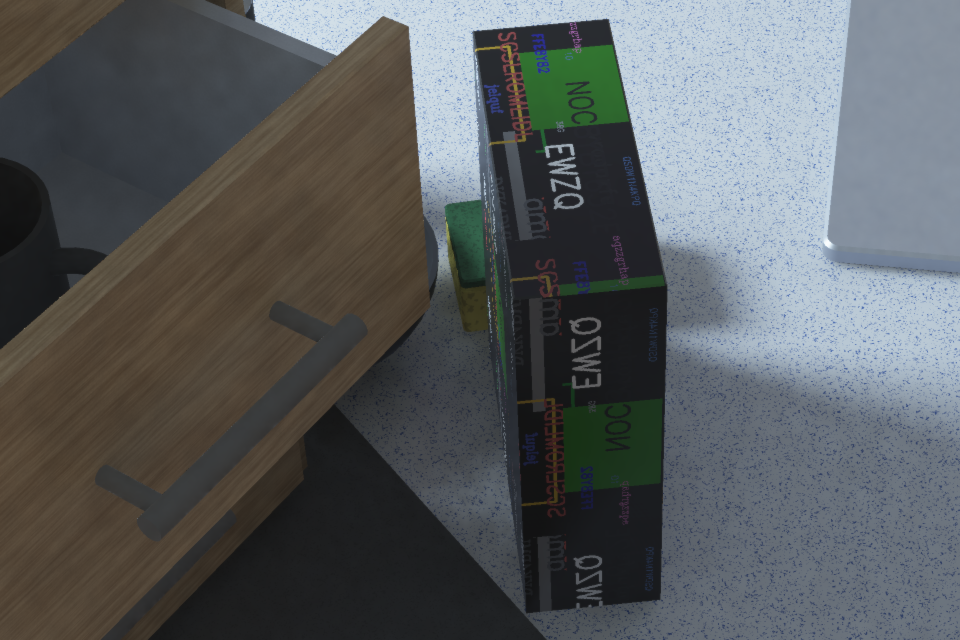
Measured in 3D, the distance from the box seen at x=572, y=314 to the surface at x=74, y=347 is 10 in.
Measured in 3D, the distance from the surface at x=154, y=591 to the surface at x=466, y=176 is 16 in.
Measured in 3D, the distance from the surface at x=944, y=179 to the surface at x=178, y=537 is 22 in.
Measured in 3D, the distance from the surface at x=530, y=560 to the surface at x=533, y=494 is 2 in.
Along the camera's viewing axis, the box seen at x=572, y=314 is 37 in out.
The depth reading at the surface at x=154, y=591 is 39 in.
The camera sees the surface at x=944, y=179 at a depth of 50 in.
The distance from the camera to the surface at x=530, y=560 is 42 in.
